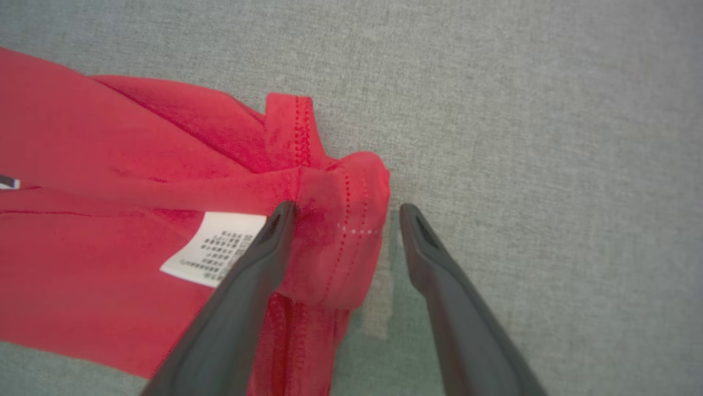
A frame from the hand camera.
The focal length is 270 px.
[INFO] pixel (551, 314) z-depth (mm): 116
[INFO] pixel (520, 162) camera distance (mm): 123
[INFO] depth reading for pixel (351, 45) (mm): 128
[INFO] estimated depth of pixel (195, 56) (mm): 127
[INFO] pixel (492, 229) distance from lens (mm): 120
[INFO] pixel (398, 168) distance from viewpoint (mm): 122
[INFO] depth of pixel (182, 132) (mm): 112
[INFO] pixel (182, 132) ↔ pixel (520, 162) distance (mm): 151
